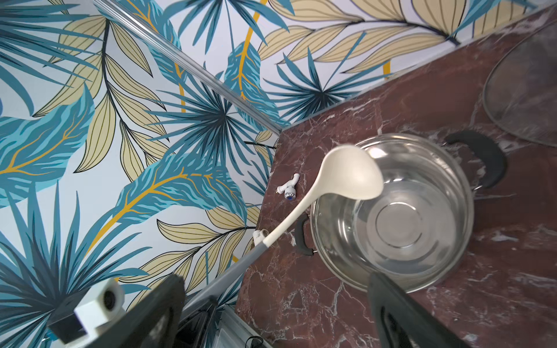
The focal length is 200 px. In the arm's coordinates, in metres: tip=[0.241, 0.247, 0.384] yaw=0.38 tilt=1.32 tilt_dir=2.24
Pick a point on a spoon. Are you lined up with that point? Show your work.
Spoon: pixel (349, 177)
Going straight down, the gripper lands at: (466, 334)
Gap right in the image ≈ 0.003 m
Gap up in the image ≈ 0.130 m
Image right, in the arm's axes = (cos(yaw), sin(yaw)) = (cos(0.38), sin(0.38)) = (0.929, 0.371)
Image up, in the arm's axes = (-sin(yaw), cos(yaw)) = (-0.371, 0.929)
Move = gap right × image right + gap up × image up = 0.003 × (0.929, 0.371) + 0.130 × (-0.371, 0.929) = (-0.045, 0.122) m
Goal = tip + move = (0.241, 0.247) + (-0.045, 0.122) = (0.196, 0.369) m
Length of the move = √((-0.045)² + 0.122²) = 0.130 m
Lined up (within 0.02 m)? 0.130 ≥ 0.02, so no
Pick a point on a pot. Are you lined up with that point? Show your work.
Pot: pixel (401, 235)
Going straight down, the gripper lands at: (466, 334)
Gap right in the image ≈ -0.026 m
Gap up in the image ≈ 0.147 m
Image right, in the arm's axes = (cos(yaw), sin(yaw)) = (cos(0.38), sin(0.38)) = (0.929, 0.371)
Image up, in the arm's axes = (-sin(yaw), cos(yaw)) = (-0.371, 0.929)
Move = gap right × image right + gap up × image up = -0.026 × (0.929, 0.371) + 0.147 × (-0.371, 0.929) = (-0.079, 0.127) m
Goal = tip + move = (0.241, 0.247) + (-0.079, 0.127) = (0.162, 0.374) m
Length of the move = √((-0.079)² + 0.127²) = 0.150 m
Lined up (within 0.02 m)? 0.150 ≥ 0.02, so no
